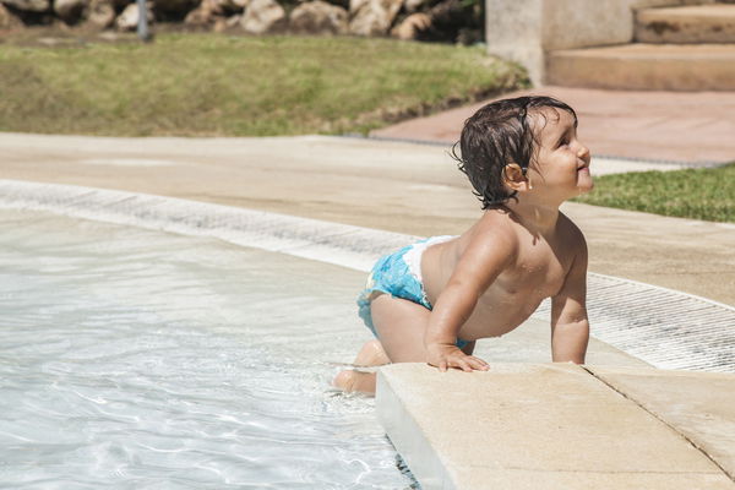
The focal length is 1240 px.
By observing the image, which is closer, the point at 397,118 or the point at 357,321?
the point at 357,321

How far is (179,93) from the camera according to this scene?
14070 mm

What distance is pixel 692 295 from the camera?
4.04m

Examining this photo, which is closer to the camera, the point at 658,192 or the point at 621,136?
the point at 658,192

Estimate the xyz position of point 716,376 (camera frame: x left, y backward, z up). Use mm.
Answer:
(-815, -2893, -308)

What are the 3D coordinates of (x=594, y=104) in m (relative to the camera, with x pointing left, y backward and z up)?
(-2.38, -12.94, 1.47)

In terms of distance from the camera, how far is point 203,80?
14477mm

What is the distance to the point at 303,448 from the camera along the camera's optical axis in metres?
3.13

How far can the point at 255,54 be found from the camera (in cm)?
1554

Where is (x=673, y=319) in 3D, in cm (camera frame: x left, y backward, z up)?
(-96, -390, -23)

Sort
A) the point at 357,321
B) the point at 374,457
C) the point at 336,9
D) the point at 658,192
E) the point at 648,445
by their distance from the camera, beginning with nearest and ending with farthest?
1. the point at 648,445
2. the point at 374,457
3. the point at 357,321
4. the point at 658,192
5. the point at 336,9

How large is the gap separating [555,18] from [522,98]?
11.8 meters

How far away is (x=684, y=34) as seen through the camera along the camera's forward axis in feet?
47.0

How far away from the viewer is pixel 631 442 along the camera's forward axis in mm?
2326

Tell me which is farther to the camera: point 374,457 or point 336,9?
point 336,9

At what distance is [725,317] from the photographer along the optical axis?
12.5ft

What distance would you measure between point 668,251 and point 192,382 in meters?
2.46

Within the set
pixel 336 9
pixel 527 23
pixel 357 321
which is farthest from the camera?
pixel 336 9

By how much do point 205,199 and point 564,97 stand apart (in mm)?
7148

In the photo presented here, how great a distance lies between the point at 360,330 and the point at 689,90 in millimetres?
9512

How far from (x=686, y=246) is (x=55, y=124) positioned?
9046 mm

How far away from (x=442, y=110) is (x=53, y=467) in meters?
11.0

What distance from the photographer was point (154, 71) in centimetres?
1477
